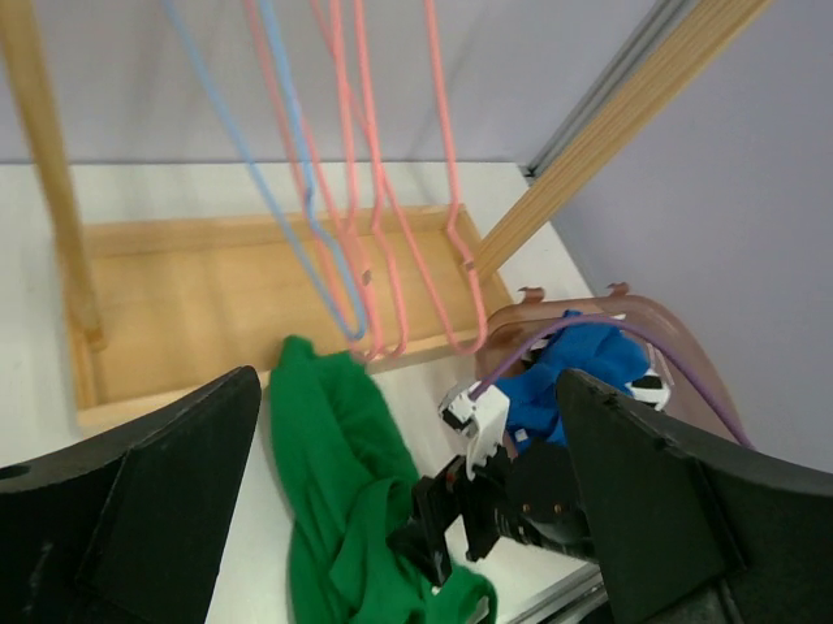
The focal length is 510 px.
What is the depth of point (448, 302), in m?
0.789
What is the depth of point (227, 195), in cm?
73.2
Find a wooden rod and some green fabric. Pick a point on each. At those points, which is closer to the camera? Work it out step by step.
Wooden rod: at (716, 22), depth ≈ 44.4 cm
Green fabric: at (345, 467), depth ≈ 56.0 cm
Depths: 44.4 < 56.0
Closer: wooden rod
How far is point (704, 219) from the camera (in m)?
0.823
